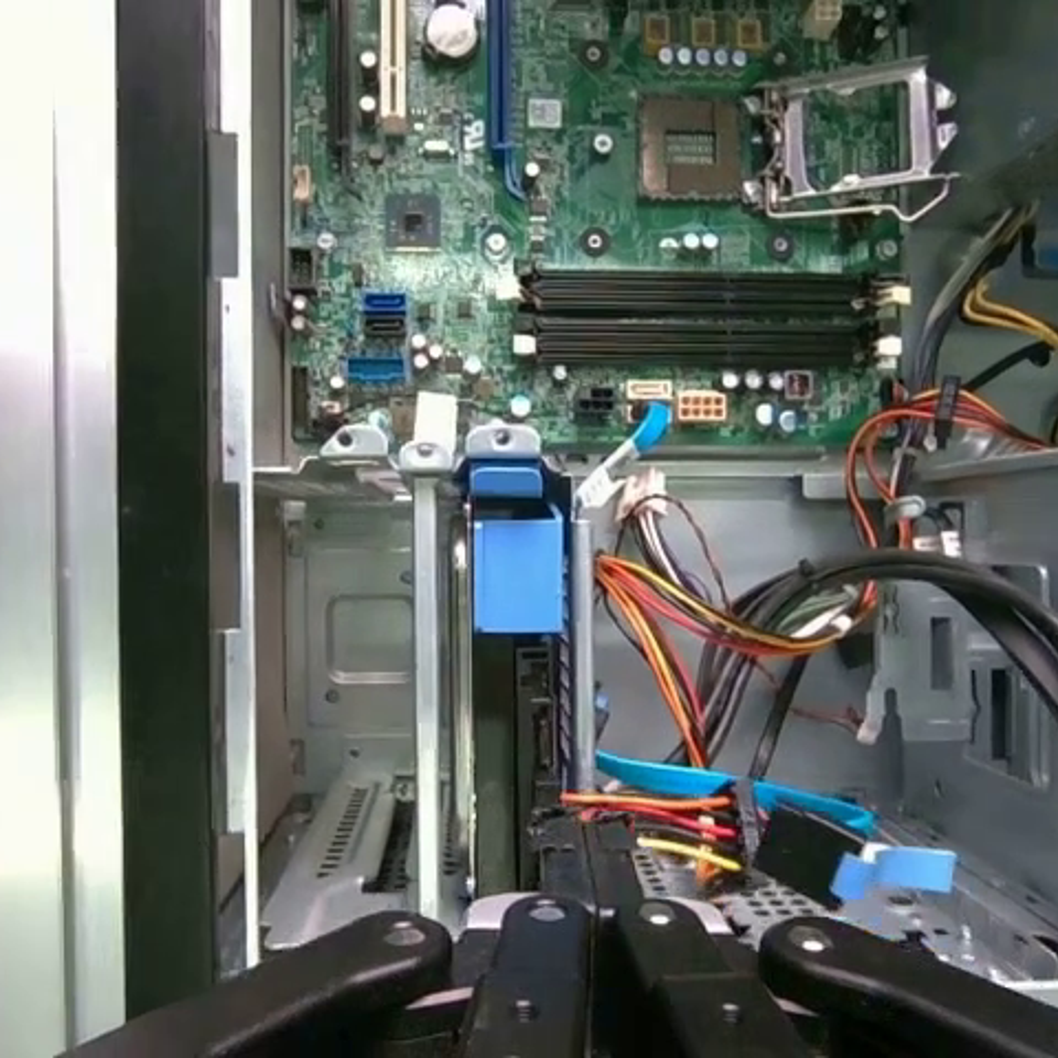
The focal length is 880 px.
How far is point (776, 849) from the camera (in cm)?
15.4
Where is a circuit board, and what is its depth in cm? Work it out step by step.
Pixel: (571, 159)
Opposite edges: (292, 225), (895, 225)
Apparent size = 895 − 292 = 603 px
True size ≈ 24.1 cm
Distance = focal length × true size ÷ apparent size = 880 × 24.1 ÷ 603 = 35.2 cm
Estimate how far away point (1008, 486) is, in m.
0.283
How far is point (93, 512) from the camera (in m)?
0.351
